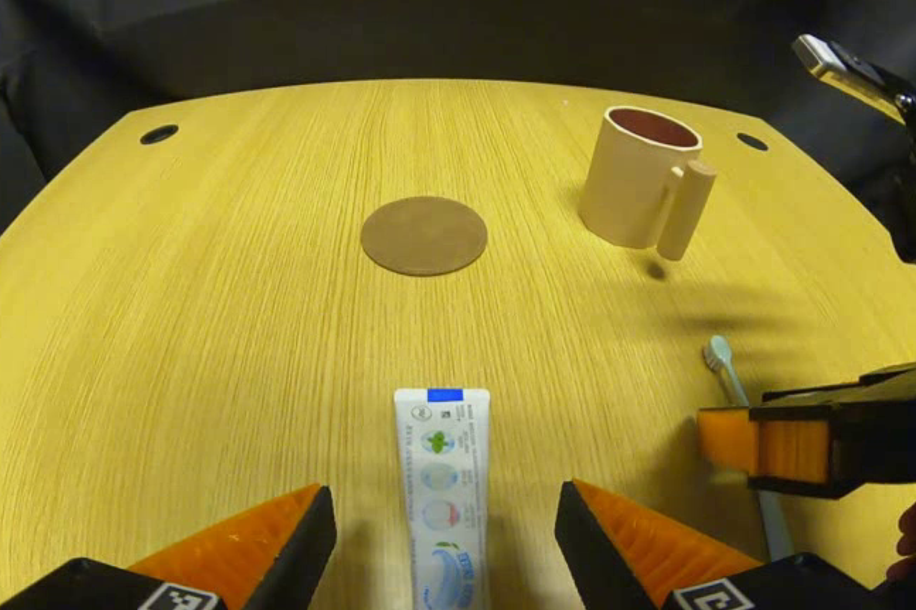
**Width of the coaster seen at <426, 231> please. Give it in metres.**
Looks like 0.09 m.

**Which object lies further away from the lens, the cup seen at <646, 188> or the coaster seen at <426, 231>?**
The coaster.

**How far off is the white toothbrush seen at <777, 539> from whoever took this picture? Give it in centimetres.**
The white toothbrush seen at <777, 539> sits about 18 cm away.

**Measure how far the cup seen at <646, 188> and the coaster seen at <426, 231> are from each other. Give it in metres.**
I get 0.17 m.

